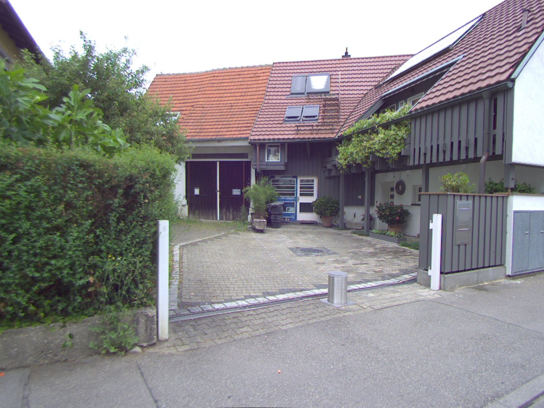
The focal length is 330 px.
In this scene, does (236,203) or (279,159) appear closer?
(279,159)

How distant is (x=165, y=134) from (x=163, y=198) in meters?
8.63

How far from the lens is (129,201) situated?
10.2ft

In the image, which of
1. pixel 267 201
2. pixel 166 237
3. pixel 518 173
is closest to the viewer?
pixel 166 237

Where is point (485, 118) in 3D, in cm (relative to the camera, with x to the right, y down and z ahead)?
(443, -171, 718)

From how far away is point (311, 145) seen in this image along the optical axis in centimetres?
1545

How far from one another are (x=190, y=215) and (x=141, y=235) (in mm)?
12469

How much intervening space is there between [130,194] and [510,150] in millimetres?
7145

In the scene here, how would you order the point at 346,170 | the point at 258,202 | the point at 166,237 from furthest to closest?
the point at 346,170 → the point at 258,202 → the point at 166,237

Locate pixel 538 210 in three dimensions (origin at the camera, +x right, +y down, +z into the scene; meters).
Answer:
(5.71, 0.13, 7.45)

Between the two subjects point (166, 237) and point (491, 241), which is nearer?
point (166, 237)

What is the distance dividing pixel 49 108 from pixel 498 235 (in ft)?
25.6

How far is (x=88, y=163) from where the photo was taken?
280 centimetres

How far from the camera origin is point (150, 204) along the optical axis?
3286 mm

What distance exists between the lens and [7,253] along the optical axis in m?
2.47

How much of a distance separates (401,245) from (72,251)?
8.41 meters

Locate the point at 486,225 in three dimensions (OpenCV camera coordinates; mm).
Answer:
(4112, 390, 6627)

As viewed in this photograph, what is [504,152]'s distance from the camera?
6.82 meters

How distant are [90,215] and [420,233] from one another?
17.9 ft

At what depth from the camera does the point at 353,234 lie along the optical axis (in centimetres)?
1167

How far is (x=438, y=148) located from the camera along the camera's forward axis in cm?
853

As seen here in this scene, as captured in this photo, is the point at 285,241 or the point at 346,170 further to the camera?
the point at 346,170

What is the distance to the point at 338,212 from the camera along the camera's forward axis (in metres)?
14.4
